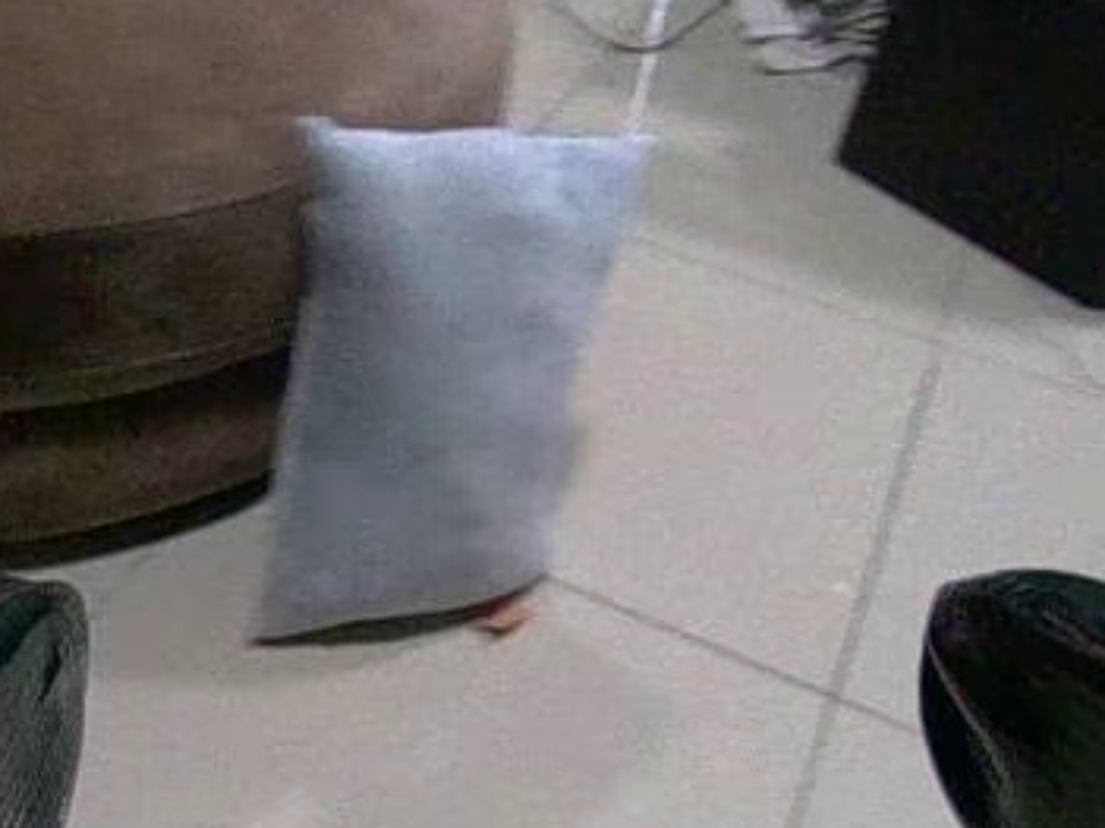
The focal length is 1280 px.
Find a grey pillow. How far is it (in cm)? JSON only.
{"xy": [458, 243], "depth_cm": 86.7}
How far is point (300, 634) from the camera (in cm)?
103.0
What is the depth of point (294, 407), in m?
0.958
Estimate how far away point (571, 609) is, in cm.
107.8
